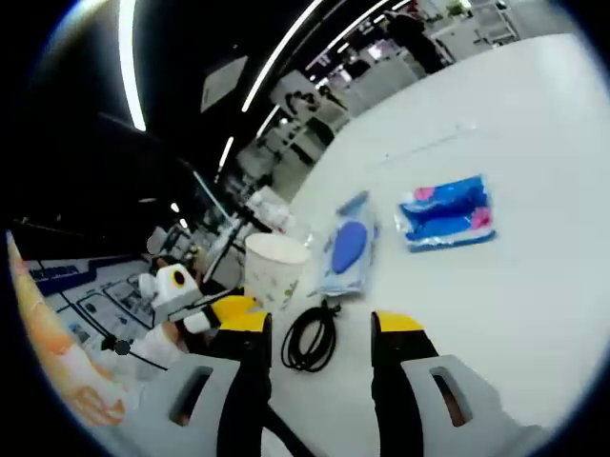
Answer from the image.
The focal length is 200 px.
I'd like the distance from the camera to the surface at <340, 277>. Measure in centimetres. 32.1 cm
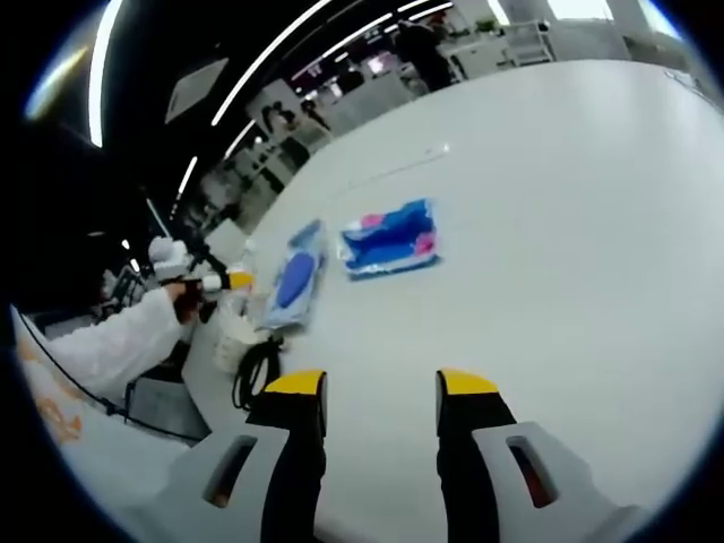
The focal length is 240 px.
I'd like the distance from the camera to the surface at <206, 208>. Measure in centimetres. 391.9 cm
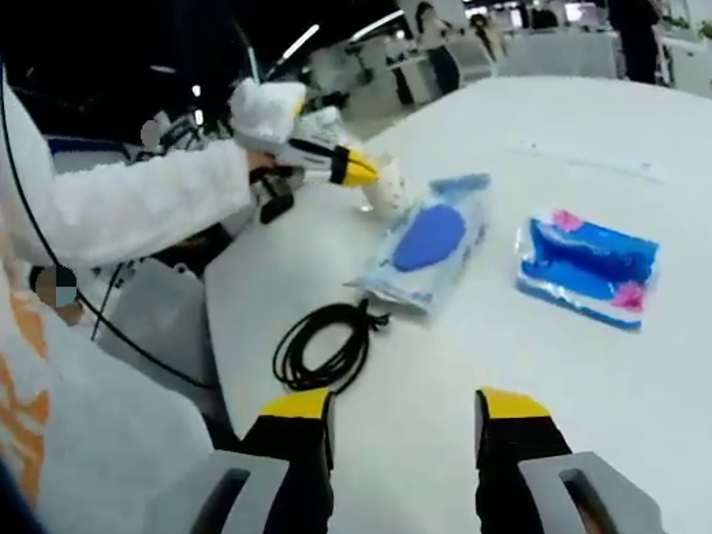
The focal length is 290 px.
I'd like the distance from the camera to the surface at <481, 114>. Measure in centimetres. 58.5 cm
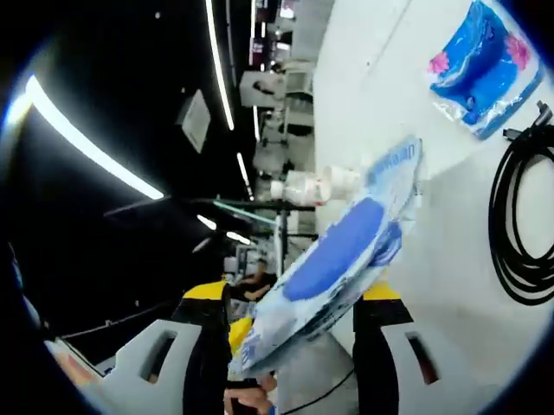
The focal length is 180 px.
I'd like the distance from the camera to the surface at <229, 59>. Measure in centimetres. 322.7 cm
